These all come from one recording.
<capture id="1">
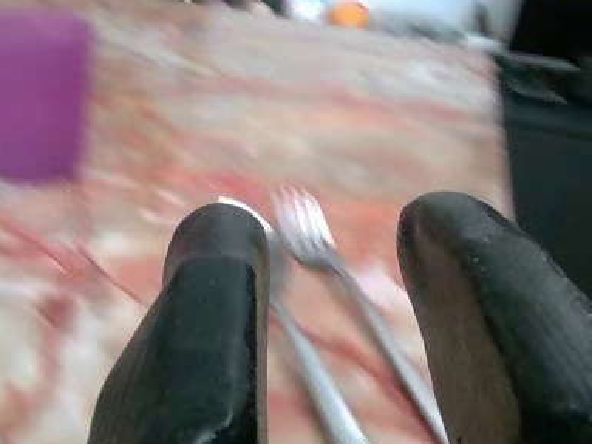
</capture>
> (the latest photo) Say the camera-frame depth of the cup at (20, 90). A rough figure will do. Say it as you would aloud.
Three hundred eight millimetres.
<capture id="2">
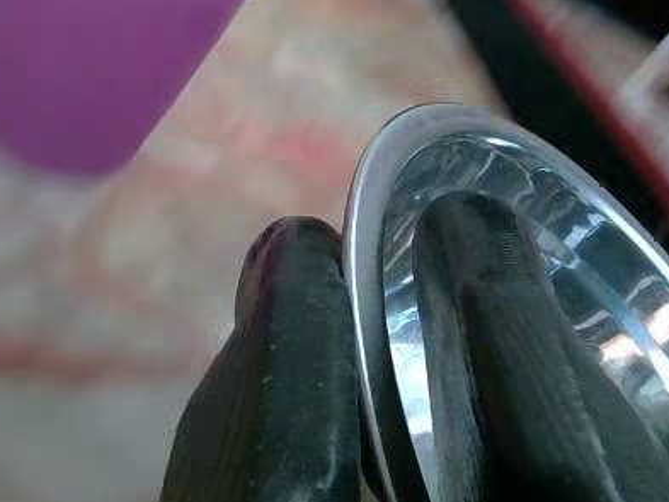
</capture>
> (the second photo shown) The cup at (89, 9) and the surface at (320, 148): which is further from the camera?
The surface at (320, 148).
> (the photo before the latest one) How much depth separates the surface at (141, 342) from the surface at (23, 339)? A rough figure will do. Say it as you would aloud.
One hundred fifty-five millimetres.
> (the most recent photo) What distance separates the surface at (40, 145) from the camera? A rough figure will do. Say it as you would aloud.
One hundred eighty-seven millimetres.
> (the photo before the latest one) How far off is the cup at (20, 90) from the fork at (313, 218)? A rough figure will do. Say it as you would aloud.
One hundred sixty-two millimetres.
